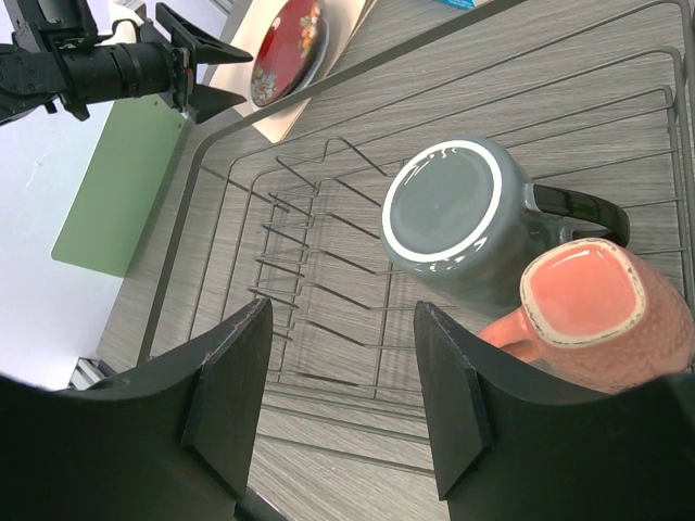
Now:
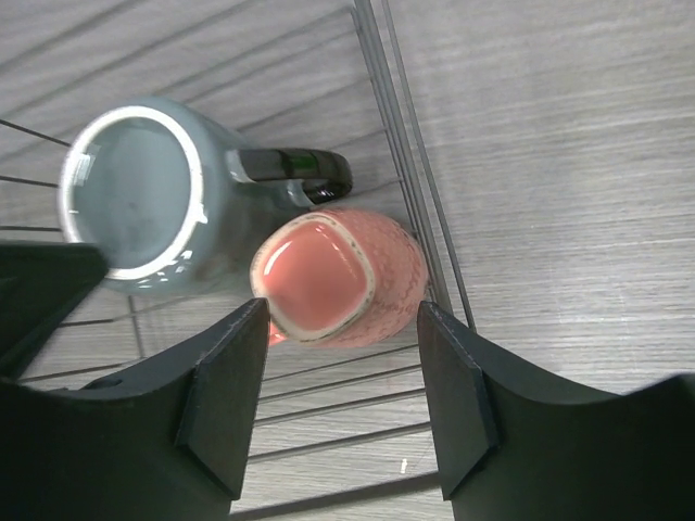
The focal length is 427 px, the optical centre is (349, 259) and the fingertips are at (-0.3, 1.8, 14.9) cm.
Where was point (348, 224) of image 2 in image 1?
[627, 254]
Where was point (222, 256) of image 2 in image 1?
[490, 266]
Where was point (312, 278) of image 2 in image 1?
[580, 290]
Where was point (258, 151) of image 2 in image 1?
[550, 188]
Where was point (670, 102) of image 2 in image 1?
out of view
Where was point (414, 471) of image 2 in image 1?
out of view
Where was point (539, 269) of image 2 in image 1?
out of view
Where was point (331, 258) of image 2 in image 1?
[605, 277]
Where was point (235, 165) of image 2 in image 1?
[529, 194]
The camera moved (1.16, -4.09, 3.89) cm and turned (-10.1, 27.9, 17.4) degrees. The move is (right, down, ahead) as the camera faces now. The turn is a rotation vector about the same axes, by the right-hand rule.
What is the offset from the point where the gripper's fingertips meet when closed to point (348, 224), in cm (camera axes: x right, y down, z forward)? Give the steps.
Same point in image 1: (627, 254)
Lens distortion: small
Without the rotation = (627, 254) rotated by (10.1, -27.9, -17.4) degrees = (371, 141)
Disparity in y = 141 − 224 = -83 px
Pixels from centre = 141 − 259 = -118 px
Depth = (focal length × move down − pixels from centre × move ahead) / disparity = (427 × (-4.09) − (-118) × 3.89) / (-83) = (-1746.43 − (-459.02)) / (-83) = -1287.41 / (-83) = 15.5 cm
Right of the camera = (x − centre x) × depth / focal length = (348 − 349) × 15.5 / 427 = 0.0 cm
Down from the camera = (y − centre y) × depth / focal length = (224 − 259) × 15.5 / 427 = -1.3 cm
From the fingertips = (right, down, depth) − fingertips = (0.0, -1.3, 15.5) − (-0.3, 1.8, 14.9) = (0.3, -3.1, 0.6) cm
If I closed now, would that point be between the fingertips? no
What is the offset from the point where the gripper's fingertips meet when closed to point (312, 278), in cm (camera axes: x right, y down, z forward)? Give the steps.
Same point in image 1: (580, 290)
Lens distortion: small
Without the rotation = (580, 290) rotated by (10.1, -27.9, -17.4) degrees = (344, 182)
Disparity in y = 182 − 278 = -96 px
Pixels from centre = 182 − 259 = -77 px
Depth = (focal length × move down − pixels from centre × move ahead) / disparity = (427 × (-4.09) − (-77) × 3.89) / (-96) = (-1746.43 − (-299.53)) / (-96) = -1446.9 / (-96) = 15.1 cm
Right of the camera = (x − centre x) × depth / focal length = (312 − 349) × 15.1 / 427 = -1.3 cm
Down from the camera = (y − centre y) × depth / focal length = (278 − 259) × 15.1 / 427 = 0.7 cm
From the fingertips = (right, down, depth) − fingertips = (-1.3, 0.7, 15.1) − (-0.3, 1.8, 14.9) = (-1.0, -1.1, 0.2) cm
If I closed now, would that point be between the fingertips? maybe
